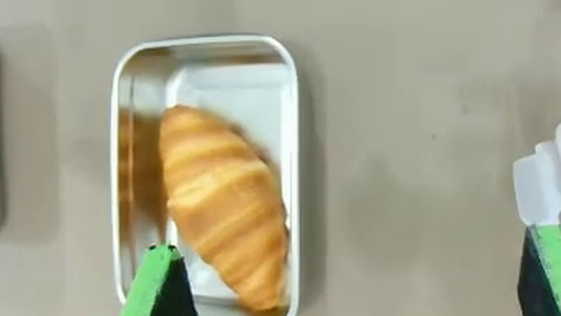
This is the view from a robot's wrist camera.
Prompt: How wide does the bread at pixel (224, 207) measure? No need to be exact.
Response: Approximately 7 centimeters.

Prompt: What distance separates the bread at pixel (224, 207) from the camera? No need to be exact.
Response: Approximately 35 centimeters.

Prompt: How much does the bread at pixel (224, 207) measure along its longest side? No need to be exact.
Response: Approximately 12 centimeters.

